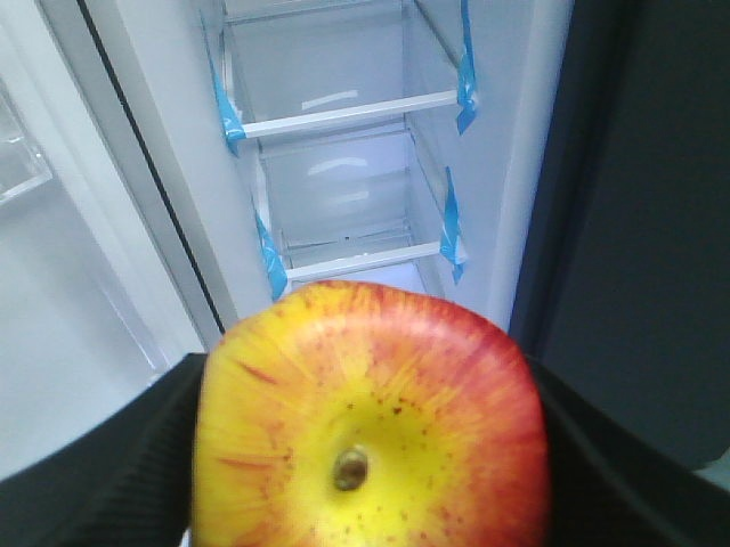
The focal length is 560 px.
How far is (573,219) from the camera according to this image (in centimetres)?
58.4

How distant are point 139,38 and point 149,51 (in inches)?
0.77

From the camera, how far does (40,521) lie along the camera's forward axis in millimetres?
63

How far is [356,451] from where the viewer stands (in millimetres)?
92

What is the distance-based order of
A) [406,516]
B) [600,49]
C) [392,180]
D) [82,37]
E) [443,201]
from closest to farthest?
[406,516], [82,37], [600,49], [443,201], [392,180]

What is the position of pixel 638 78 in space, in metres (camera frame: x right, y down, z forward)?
(0.222, -0.145, 0.458)

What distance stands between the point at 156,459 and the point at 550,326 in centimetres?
67.4

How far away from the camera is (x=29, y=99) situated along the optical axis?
1.039 ft

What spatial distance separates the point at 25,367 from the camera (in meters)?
0.438

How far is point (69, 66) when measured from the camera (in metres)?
0.347

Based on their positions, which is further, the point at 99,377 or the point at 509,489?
the point at 99,377

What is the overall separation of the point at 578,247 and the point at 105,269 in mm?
455

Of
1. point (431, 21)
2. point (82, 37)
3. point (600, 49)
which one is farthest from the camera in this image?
point (431, 21)

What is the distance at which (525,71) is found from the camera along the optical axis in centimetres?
53.2

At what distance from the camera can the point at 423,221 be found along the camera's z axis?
1081 millimetres

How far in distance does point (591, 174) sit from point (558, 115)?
64 millimetres

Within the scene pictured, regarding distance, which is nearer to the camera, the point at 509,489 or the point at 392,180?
the point at 509,489

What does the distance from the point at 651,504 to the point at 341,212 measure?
114.3 centimetres

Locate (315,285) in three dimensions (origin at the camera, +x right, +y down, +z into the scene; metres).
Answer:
(-0.009, 0.006, 0.108)

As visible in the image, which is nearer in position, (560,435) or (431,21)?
(560,435)

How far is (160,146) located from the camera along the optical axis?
0.455m

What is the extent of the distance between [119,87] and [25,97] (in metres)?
0.087

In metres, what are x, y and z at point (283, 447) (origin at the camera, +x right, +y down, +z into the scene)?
(-0.013, 0.030, 0.088)
